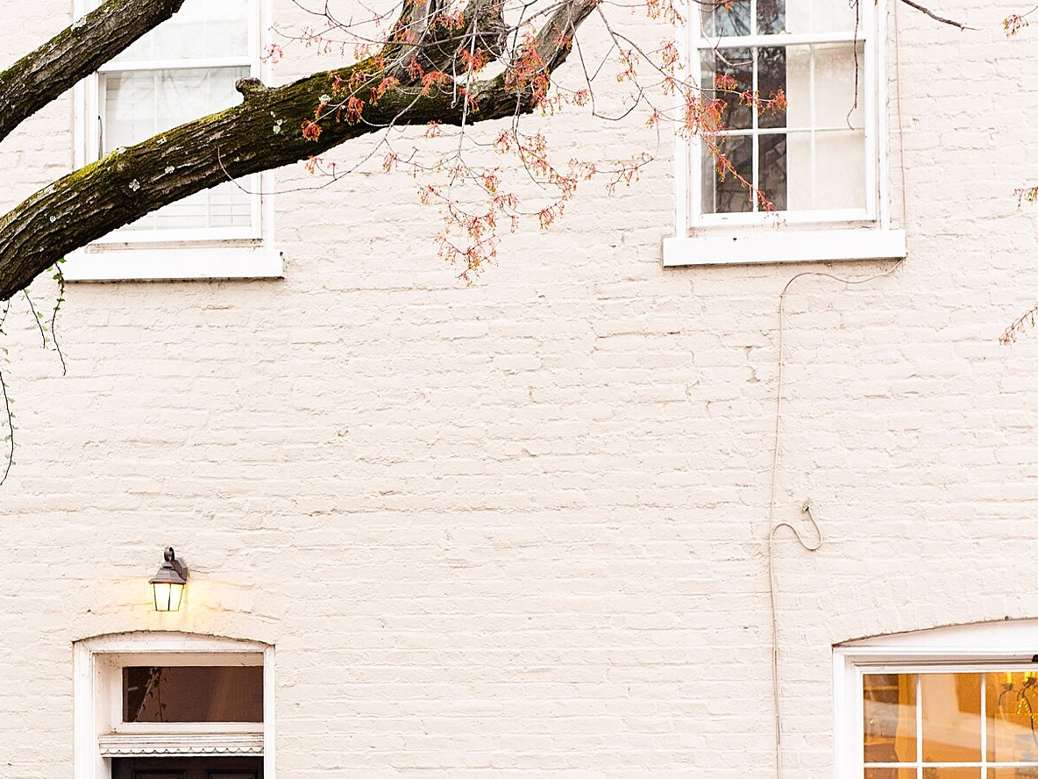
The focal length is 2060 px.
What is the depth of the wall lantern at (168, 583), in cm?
975.0
